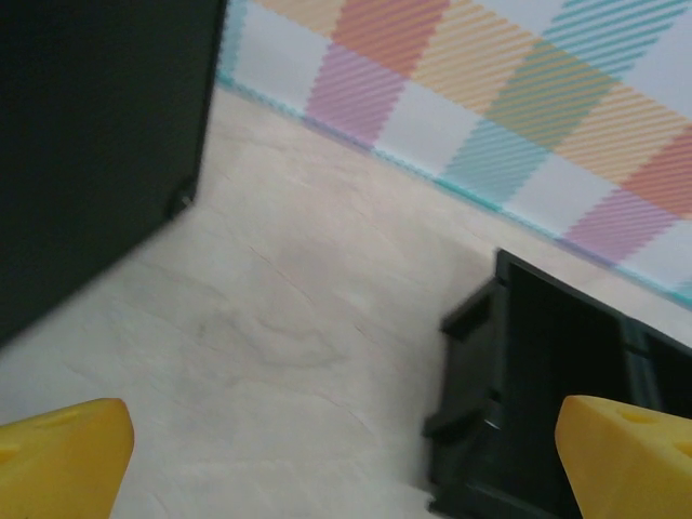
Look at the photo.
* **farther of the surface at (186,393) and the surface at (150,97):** surface at (186,393)
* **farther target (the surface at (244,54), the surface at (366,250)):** surface at (244,54)
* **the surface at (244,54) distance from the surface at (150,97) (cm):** 29.0
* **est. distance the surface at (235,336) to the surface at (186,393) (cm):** 4.8
